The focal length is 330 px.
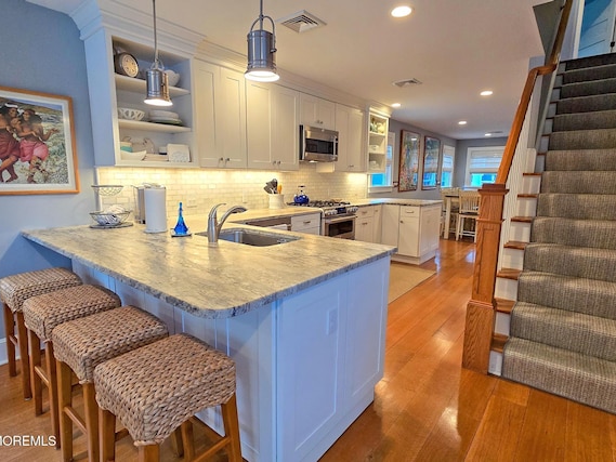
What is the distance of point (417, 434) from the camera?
1.68 metres

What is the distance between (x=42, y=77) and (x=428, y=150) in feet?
26.1

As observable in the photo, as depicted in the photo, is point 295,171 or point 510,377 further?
point 295,171

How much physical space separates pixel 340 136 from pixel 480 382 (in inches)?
141

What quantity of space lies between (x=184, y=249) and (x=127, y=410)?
88cm

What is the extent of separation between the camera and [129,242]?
1.85 meters

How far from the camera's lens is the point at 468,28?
2.70 m

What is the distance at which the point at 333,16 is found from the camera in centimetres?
246

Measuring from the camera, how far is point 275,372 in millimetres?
1203

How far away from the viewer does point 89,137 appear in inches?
97.0

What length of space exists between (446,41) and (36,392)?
12.8 ft

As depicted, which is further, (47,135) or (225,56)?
(225,56)

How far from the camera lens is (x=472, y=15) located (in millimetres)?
2493

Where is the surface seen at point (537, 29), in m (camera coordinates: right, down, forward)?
(1.88, -1.66, 2.78)

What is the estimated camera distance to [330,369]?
148 centimetres

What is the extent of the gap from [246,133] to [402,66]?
1.83 metres

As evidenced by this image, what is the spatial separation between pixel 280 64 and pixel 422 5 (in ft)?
5.21

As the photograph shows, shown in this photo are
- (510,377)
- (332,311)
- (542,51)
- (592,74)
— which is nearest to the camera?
(332,311)

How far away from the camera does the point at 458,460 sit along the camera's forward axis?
153 cm

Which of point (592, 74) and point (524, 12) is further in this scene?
point (592, 74)

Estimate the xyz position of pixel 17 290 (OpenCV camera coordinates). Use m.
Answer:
(-1.58, 0.32, 1.73)

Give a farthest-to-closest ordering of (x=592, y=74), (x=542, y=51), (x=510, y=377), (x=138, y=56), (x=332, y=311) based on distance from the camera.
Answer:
(x=592, y=74) > (x=542, y=51) > (x=138, y=56) > (x=510, y=377) > (x=332, y=311)

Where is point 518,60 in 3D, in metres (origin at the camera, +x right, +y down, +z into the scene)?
(2.13, -1.74, 3.44)
